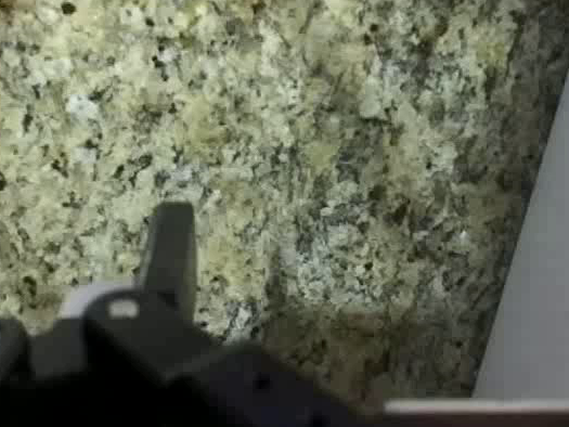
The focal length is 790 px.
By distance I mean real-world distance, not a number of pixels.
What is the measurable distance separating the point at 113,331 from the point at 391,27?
253 millimetres

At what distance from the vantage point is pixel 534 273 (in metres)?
0.36

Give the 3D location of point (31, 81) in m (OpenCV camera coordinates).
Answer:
(-0.101, -0.053, 0.313)

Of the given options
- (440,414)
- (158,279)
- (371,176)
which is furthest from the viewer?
(371,176)

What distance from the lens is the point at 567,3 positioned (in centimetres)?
34.8

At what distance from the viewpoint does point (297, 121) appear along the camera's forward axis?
0.34 meters

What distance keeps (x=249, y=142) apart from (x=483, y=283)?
0.14 metres

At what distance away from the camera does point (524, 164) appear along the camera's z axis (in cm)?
37.1

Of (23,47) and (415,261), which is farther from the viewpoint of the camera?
(415,261)

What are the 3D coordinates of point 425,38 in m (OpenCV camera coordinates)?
(0.061, -0.076, 0.339)

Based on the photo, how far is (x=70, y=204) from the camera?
1.098 feet

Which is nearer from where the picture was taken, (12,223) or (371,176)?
(12,223)

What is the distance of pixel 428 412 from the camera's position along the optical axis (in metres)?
0.10

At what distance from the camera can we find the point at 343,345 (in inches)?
15.09

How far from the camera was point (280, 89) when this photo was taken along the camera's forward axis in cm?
33.5

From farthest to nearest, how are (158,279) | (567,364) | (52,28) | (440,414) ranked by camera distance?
(567,364) → (52,28) → (158,279) → (440,414)

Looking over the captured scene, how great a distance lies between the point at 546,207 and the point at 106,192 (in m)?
0.20

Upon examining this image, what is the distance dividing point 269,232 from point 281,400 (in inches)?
10.50

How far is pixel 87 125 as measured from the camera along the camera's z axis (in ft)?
1.06

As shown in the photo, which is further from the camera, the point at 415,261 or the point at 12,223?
the point at 415,261

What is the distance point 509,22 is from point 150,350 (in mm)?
284

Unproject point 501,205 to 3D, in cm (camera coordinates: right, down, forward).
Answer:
(10.1, -0.4, 37.6)

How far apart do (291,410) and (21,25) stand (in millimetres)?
258
